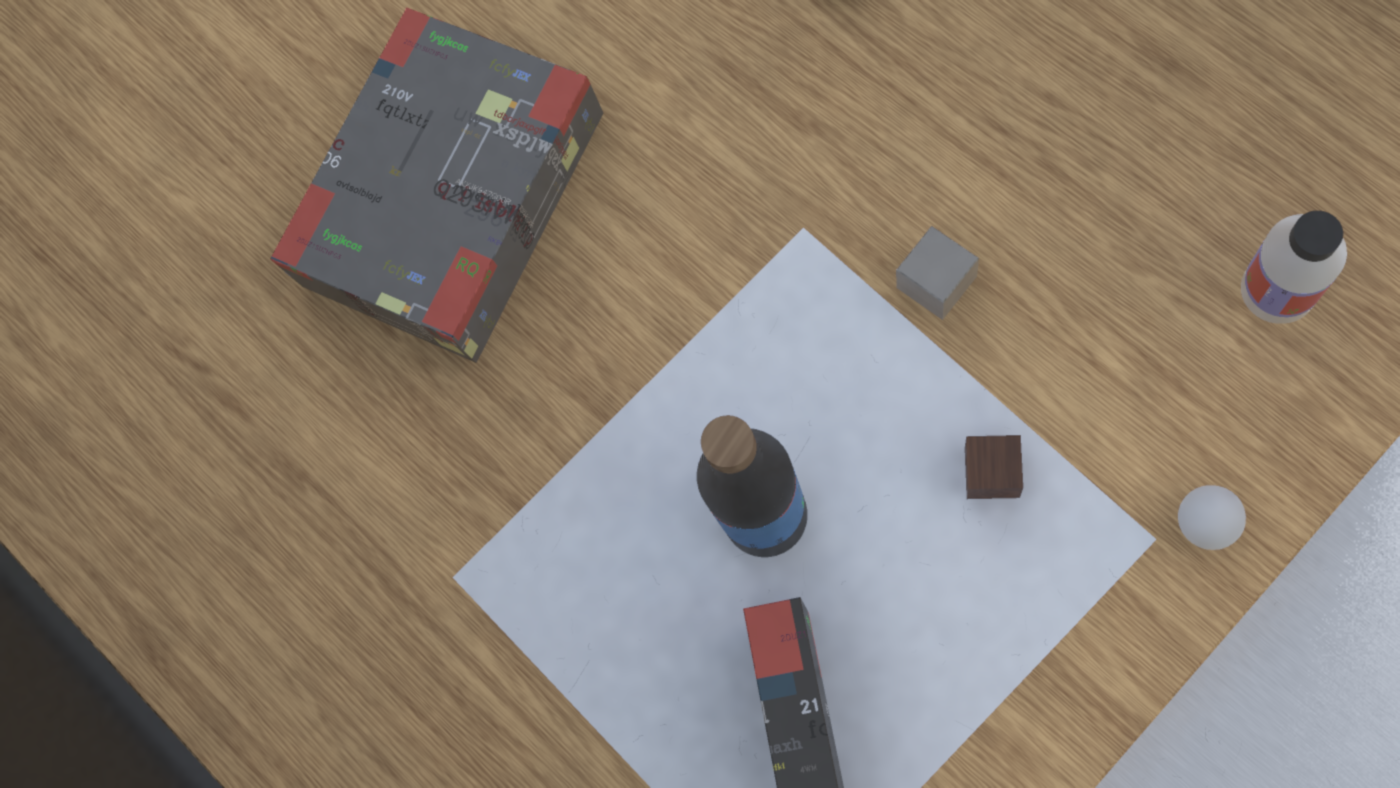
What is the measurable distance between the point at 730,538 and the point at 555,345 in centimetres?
20.5

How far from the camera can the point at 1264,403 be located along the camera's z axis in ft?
3.49

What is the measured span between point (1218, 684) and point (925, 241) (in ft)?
3.08

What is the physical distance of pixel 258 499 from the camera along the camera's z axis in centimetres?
114.4

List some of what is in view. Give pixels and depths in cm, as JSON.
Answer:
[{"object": "ball", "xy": [1211, 517], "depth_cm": 100.8}]

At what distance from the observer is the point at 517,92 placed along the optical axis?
112.9cm

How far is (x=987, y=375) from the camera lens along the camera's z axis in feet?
3.59

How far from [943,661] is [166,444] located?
0.60m

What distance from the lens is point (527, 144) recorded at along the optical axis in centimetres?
111.8

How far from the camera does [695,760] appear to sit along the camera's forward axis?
1.05 metres

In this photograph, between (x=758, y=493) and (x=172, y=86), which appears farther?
(x=172, y=86)

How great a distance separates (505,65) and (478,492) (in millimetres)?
313

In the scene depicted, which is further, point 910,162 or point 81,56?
point 81,56

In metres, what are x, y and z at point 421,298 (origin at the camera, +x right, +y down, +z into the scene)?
(-0.198, -0.068, 1.098)

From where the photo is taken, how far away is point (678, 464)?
1.11m

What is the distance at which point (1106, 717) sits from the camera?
1.02m

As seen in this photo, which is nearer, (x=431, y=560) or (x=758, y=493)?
(x=758, y=493)

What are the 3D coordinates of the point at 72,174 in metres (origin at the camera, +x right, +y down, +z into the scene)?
(-0.501, -0.175, 1.235)
